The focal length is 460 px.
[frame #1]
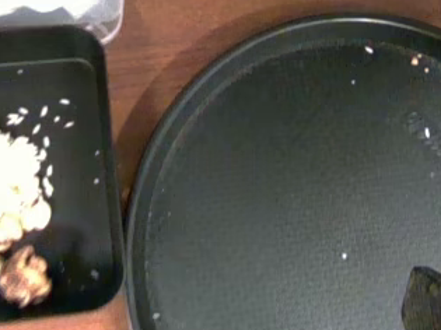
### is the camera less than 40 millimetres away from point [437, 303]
no

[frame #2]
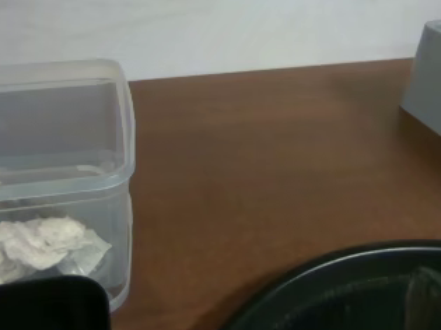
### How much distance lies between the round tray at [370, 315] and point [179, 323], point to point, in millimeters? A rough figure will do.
roughly 122 millimetres

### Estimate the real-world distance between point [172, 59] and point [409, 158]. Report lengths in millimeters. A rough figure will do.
They're about 322 millimetres apart.

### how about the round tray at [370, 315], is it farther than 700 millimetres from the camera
no

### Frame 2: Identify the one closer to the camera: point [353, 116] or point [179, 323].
Point [179, 323].

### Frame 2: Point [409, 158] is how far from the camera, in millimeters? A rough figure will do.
The depth is 471 millimetres.

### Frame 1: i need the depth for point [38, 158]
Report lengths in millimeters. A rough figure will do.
About 315 millimetres.

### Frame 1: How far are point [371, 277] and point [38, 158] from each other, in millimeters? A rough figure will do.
Just about 259 millimetres.

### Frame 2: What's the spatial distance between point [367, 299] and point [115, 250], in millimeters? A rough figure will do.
Around 168 millimetres.

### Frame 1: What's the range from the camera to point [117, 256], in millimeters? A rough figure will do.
Roughly 312 millimetres.

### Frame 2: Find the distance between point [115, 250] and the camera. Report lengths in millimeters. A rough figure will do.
It's 284 millimetres away.

